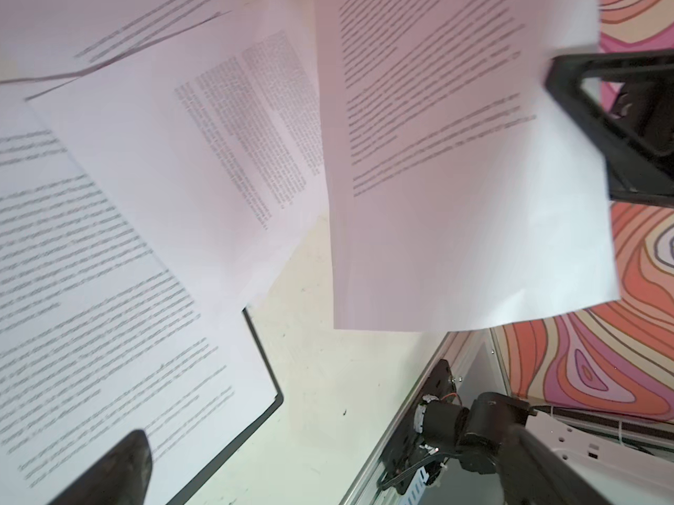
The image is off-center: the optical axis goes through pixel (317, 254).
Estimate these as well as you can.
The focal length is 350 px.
Prompt: Quick one: the page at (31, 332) relative to the gripper fingertips, in cm, axes x right, y down, z forward?
Response: (-18.8, -0.2, 13.3)

